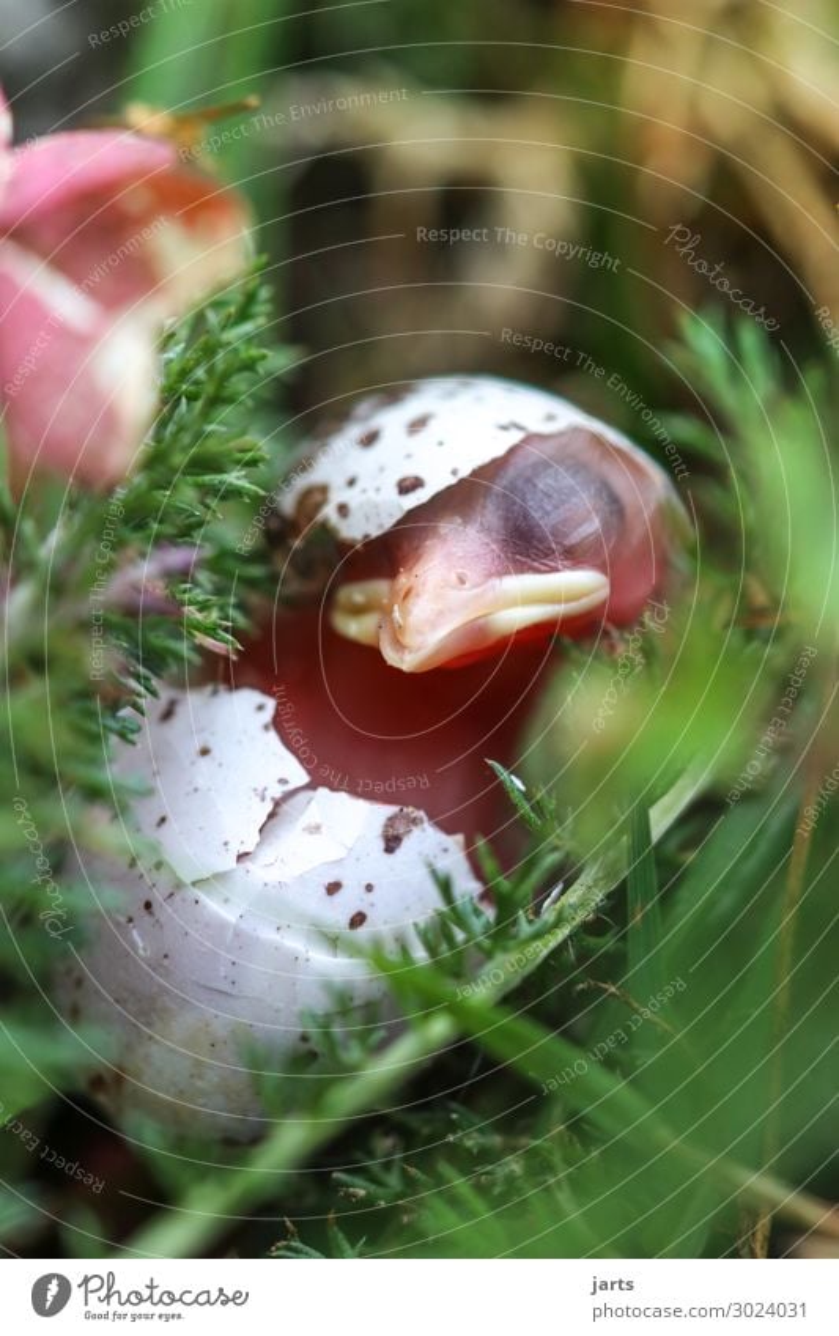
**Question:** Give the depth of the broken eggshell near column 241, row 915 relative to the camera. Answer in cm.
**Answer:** Depth: 6 centimeters.

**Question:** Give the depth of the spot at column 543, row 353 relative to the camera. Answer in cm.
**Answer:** Depth: 8 centimeters.

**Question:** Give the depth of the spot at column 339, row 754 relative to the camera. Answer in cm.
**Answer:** Depth: 6 centimeters.

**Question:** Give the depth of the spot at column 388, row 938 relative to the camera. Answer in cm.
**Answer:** Depth: 6 centimeters.

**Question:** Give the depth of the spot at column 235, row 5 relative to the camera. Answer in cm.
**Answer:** Depth: 8 centimeters.

